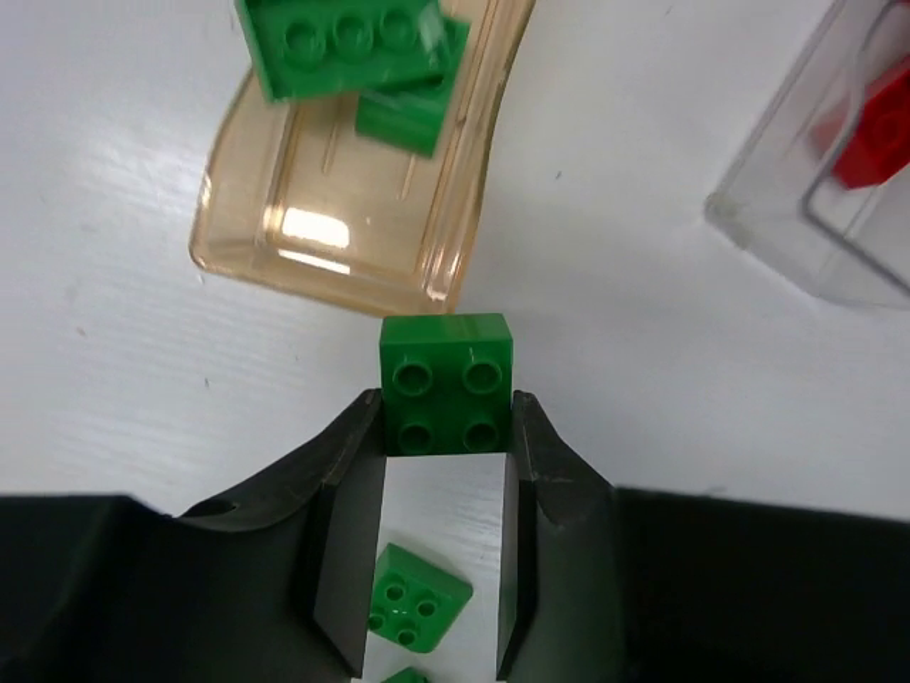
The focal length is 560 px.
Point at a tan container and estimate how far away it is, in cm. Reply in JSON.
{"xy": [341, 285], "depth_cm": 23.2}
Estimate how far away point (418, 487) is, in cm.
25.2
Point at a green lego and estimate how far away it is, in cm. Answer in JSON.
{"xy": [420, 595], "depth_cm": 24.0}
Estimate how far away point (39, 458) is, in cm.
23.0
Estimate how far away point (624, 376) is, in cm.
25.4
